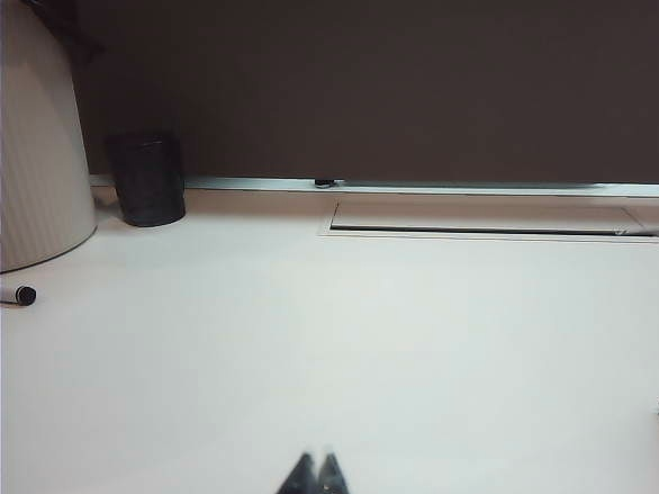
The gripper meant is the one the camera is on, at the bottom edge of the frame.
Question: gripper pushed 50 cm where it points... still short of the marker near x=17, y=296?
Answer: No.

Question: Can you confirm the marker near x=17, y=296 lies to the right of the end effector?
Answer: No.

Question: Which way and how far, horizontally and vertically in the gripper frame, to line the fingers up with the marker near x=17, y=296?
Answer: 29.3 cm to the left, then 15.1 cm down.

